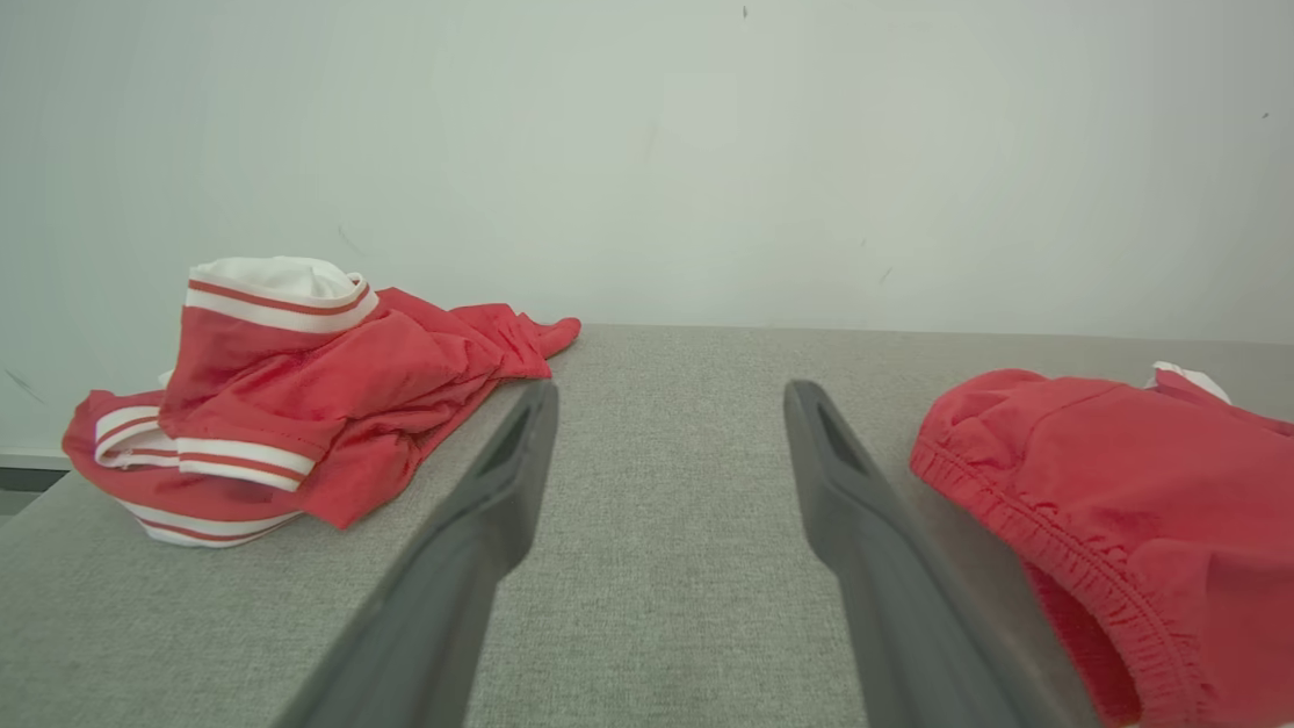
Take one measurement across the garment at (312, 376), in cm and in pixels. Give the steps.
Real size: about 12.7 cm
Edge pixels: (223, 260), (400, 489)
Size in the image = sqrt((400 - 223)^2 + (489 - 260)^2) = 289 px
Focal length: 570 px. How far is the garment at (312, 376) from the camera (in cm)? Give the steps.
Distance from the camera = focal length * real size / size in the image = 570 * 12.7 / 289 = 25.0 cm
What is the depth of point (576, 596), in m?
0.229
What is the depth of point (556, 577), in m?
0.235
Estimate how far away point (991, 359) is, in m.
0.433
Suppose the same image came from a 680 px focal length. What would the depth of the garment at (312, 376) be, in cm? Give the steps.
Distance from the camera = focal length * real size / size in the image = 680 * 12.7 / 289 = 29.9 cm
